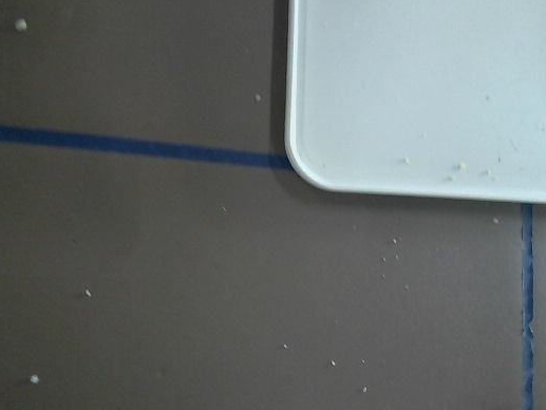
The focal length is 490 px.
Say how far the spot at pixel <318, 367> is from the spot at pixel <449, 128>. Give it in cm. Around 19.0 centimetres.
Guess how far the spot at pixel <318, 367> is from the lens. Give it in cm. About 31.1 centimetres.
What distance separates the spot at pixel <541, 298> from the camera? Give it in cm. I'd estimate 36.3 centimetres.
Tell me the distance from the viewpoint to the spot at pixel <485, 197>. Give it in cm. Close to 35.3 centimetres.
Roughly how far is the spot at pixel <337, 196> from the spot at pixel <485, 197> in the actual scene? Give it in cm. That's roughly 11.3 centimetres.
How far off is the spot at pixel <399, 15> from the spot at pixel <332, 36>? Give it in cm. ~5.7 centimetres
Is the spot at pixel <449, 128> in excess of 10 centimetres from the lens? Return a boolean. true
